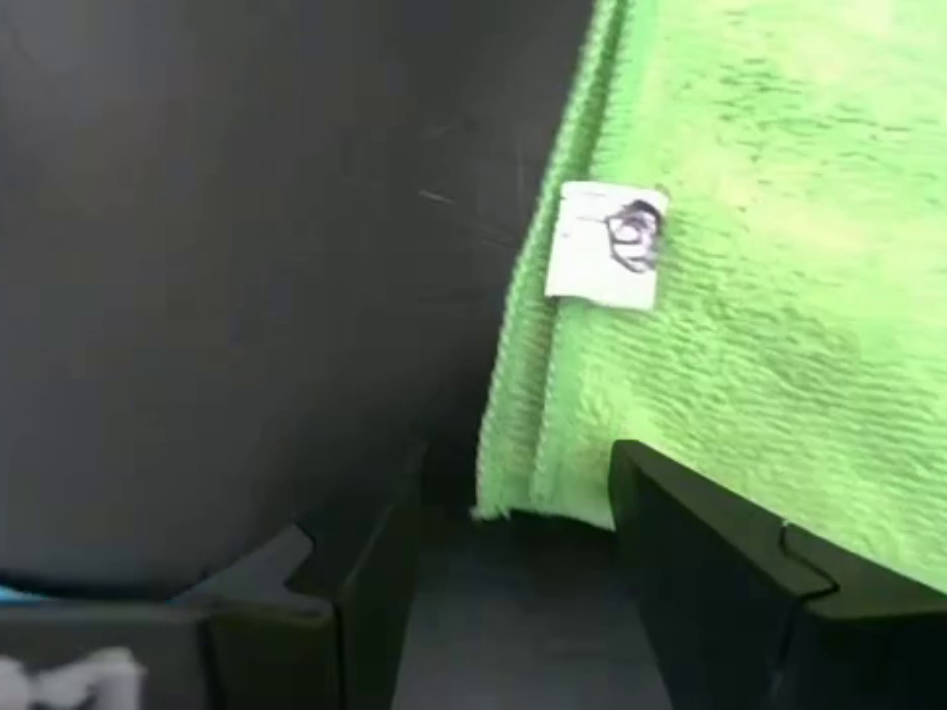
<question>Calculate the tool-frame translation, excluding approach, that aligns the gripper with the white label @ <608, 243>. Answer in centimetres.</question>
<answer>1.9 centimetres right, 3.3 centimetres up</answer>
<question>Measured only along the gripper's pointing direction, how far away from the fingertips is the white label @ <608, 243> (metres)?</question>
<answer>about 0.025 metres</answer>
